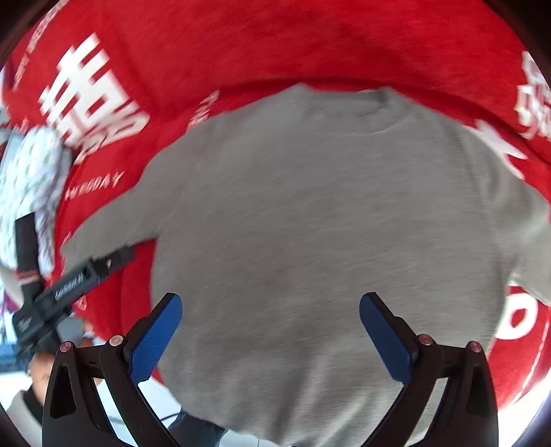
Operator: Which sits further from the lens, the grey sweater located at (327, 224) or the sleeve located at (114, 224)?
Robot: the sleeve
Operator: How far off is the point at (365, 110) from the grey sweater located at (327, 224)? I need it in mm. Roughly is fine.
Robot: approx. 155 millimetres
Operator: Which sits closer to the camera, the point at (365, 110) or the point at (406, 287), in this frame?
Robot: the point at (406, 287)
Operator: What's the camera depth reading for the point at (102, 254)? I need it in mm. Roughly is fine.
Robot: approx. 300 millimetres
Operator: Which has more distance from the camera: the point at (118, 301) or the point at (222, 172)?
Robot: the point at (118, 301)
Operator: How far back from the lens is the point at (279, 287)? I need it in mm. Roughly is fine.
Robot: approx. 194 millimetres
Operator: What's the depth of the point at (201, 342) in this frame? I need it in mm. Roughly is fine.
Robot: approx. 209 millimetres
